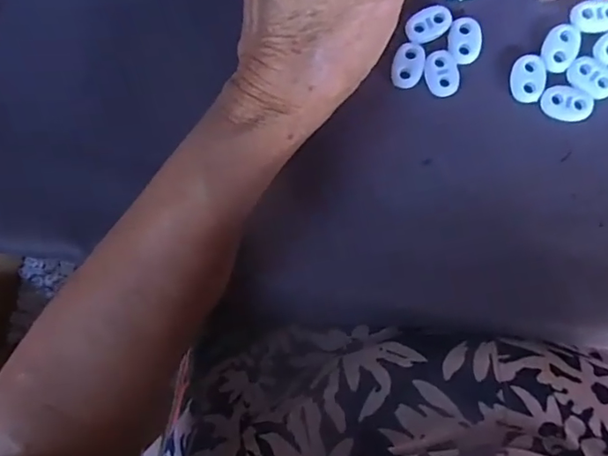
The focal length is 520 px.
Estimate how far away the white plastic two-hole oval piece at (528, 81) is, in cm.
24.9
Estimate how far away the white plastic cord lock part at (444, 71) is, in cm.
25.6
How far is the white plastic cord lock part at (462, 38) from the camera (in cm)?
25.4
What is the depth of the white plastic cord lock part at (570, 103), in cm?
24.6
